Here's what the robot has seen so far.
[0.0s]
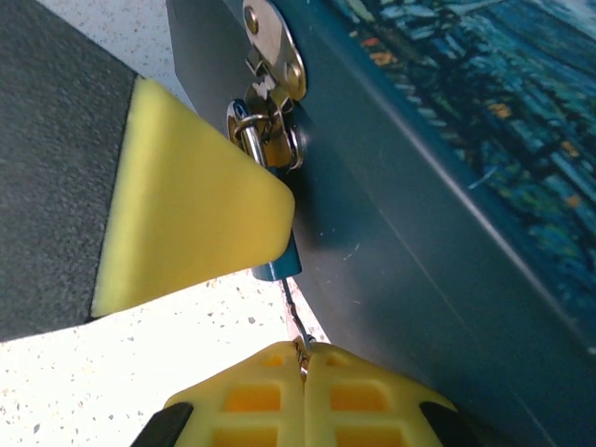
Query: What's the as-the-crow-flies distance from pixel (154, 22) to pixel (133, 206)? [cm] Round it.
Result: 25 centimetres
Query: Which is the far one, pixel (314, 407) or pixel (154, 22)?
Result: pixel (154, 22)
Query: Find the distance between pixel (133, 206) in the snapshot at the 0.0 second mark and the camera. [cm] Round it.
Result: 5 centimetres
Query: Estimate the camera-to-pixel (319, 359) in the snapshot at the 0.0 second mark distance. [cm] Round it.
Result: 8 centimetres
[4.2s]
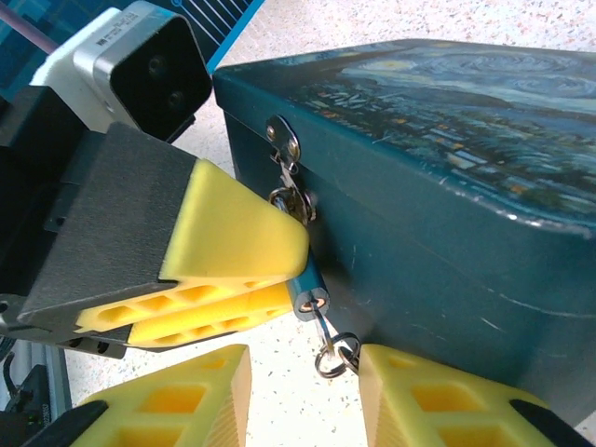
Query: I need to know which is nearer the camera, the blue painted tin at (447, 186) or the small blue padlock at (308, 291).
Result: the blue painted tin
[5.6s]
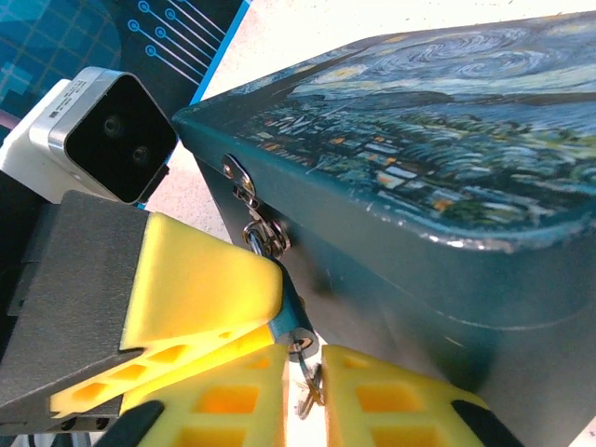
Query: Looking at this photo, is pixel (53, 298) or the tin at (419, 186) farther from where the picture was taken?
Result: pixel (53, 298)
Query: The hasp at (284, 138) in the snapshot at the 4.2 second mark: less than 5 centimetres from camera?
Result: nope
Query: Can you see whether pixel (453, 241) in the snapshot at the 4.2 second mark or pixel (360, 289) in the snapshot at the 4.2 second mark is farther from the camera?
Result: pixel (360, 289) in the snapshot at the 4.2 second mark
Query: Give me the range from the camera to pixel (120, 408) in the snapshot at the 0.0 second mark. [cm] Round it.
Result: 19 centimetres
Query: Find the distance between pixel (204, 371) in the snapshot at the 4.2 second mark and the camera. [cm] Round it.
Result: 8 centimetres
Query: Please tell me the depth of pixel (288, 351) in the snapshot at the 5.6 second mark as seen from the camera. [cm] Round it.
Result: 9 centimetres
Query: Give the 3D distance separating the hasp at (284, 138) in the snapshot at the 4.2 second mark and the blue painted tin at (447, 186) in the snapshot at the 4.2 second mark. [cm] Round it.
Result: 6 centimetres
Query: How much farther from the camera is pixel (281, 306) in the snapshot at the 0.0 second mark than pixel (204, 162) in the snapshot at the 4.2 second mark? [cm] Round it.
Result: 8 centimetres
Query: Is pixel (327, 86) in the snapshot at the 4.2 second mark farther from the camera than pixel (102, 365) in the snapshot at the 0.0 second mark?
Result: nope
